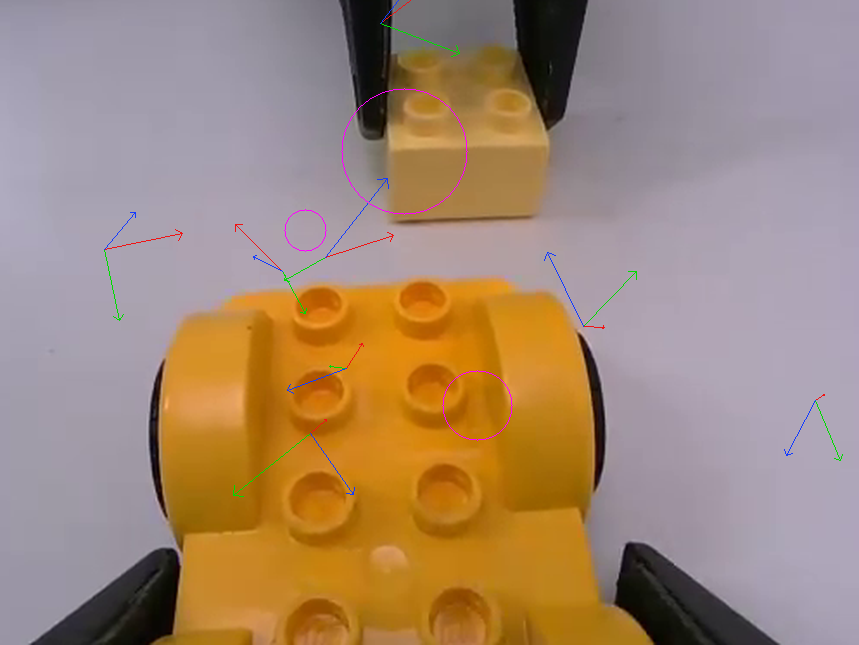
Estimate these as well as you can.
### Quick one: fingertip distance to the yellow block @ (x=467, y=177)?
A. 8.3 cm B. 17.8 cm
A

